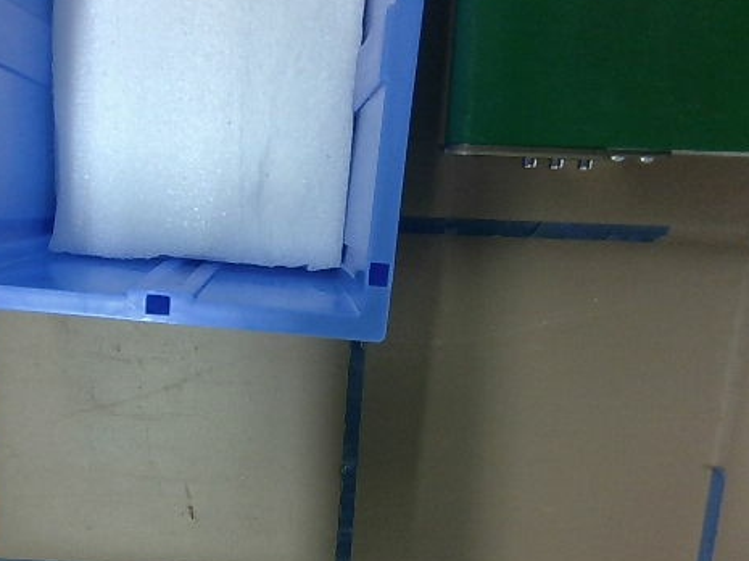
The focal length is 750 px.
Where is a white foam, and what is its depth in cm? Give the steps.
Location: (205, 63)
Edges: (55, 93), (351, 110)
Span in pixels = sqrt((351 - 55)**2 + (110 - 93)**2) = 296 px
True span ~ 16.2 cm
Depth = focal length * true span / span in pixels = 750 * 16.2 / 296 = 41.0 cm
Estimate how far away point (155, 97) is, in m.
0.408
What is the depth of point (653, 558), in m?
0.492
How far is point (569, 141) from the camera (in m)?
0.372
